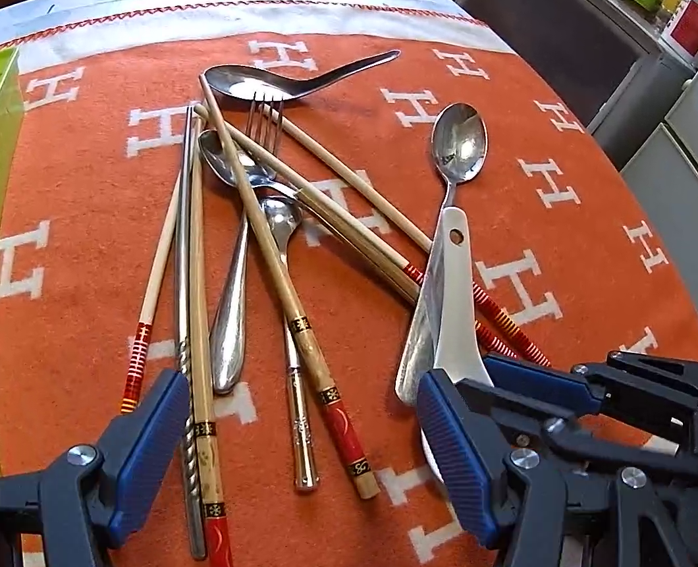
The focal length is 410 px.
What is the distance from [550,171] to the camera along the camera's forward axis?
280 millimetres

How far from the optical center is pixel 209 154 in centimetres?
19.1

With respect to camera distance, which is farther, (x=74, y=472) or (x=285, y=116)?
(x=285, y=116)

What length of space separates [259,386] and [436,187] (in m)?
0.154

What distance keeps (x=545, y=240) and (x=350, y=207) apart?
0.131m

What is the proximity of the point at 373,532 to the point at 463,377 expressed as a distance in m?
0.073

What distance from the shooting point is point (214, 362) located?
0.498 feet

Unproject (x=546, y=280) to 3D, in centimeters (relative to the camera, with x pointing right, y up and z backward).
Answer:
(11.9, 0.1, -22.2)

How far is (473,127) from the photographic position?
0.810 feet

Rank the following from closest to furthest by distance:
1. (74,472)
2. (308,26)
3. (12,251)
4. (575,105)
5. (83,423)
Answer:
(74,472)
(83,423)
(12,251)
(308,26)
(575,105)

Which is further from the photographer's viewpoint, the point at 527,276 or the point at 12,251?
the point at 527,276

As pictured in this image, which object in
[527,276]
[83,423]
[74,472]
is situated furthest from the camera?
[527,276]

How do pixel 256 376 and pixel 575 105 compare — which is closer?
pixel 256 376

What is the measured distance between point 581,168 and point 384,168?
198 mm

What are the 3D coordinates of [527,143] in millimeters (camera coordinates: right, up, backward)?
(147, 110, -291)

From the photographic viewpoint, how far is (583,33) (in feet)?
1.965

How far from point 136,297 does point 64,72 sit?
0.210m

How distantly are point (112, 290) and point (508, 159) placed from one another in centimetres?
26.6

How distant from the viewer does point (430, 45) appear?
33.8 centimetres

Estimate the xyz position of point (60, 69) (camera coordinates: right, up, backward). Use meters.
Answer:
(-0.212, 0.163, -0.216)

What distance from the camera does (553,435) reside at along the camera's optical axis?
0.117 m

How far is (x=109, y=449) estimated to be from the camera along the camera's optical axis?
7.3cm

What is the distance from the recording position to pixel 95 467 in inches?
2.59
